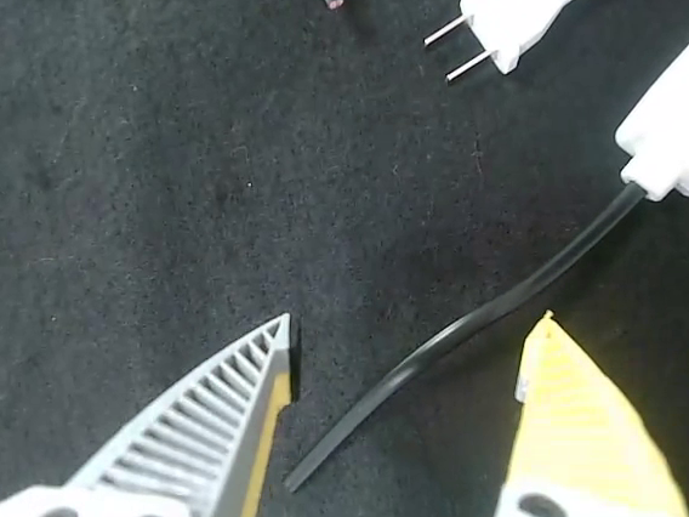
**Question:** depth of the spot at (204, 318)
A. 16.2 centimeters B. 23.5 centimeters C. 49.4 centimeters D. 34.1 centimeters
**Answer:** A. 16.2 centimeters

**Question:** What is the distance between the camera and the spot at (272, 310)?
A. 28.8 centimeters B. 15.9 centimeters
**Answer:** B. 15.9 centimeters

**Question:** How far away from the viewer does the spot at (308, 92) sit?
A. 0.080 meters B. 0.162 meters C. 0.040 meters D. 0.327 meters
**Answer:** B. 0.162 meters

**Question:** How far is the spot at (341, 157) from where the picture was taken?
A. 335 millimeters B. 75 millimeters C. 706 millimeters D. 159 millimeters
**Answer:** D. 159 millimeters

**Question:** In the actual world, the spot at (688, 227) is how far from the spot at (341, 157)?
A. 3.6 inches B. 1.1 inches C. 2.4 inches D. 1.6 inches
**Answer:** A. 3.6 inches

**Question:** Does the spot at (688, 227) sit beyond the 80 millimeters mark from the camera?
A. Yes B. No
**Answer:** A. Yes

